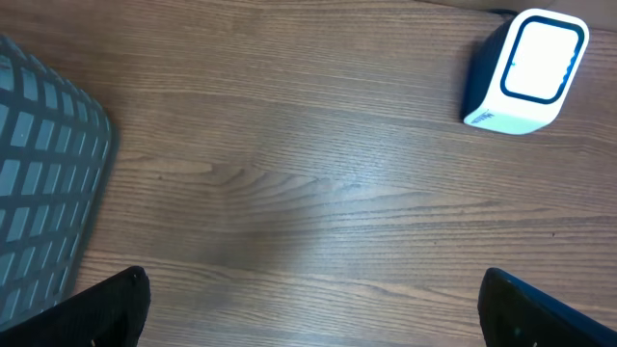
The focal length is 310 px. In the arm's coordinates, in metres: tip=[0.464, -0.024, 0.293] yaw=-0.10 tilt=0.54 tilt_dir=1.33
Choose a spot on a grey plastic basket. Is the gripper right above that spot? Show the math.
Grey plastic basket: pixel (59, 139)
Spot straight below the gripper: (289, 220)
Error right in the image ≈ -0.204 m
Error up in the image ≈ 0.077 m
Image right, in the arm's axes = (cos(yaw), sin(yaw)) = (cos(-0.10), sin(-0.10)) = (0.995, -0.100)
Image up, in the arm's axes = (-sin(yaw), cos(yaw)) = (0.100, 0.995)
Move = error right × image right + error up × image up = -0.204 × (0.995, -0.100) + 0.077 × (0.100, 0.995) = (-0.195, 0.097) m
Goal = tip + move = (0.464, -0.024) + (-0.195, 0.097) = (0.269, 0.073) m
Length of the move = √((-0.195)² + 0.097²) = 0.218 m
Lined up (within 0.02 m)? 0.218 ≥ 0.02, so no
